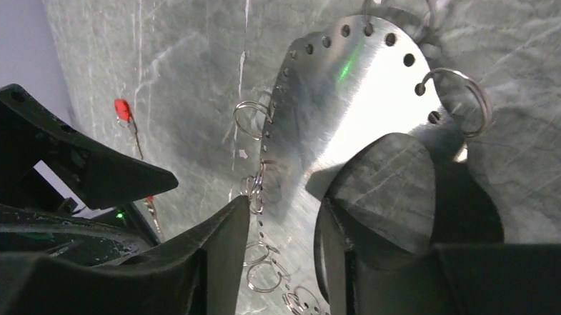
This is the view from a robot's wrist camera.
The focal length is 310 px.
How big is the sideways gap from the hand to the red tag near x=122, y=108, and which way (cm)?
Left: 18.9 centimeters.
From where this photo was taken, how far away is the red tag near x=122, y=108 (cm)?
34.0 centimeters.
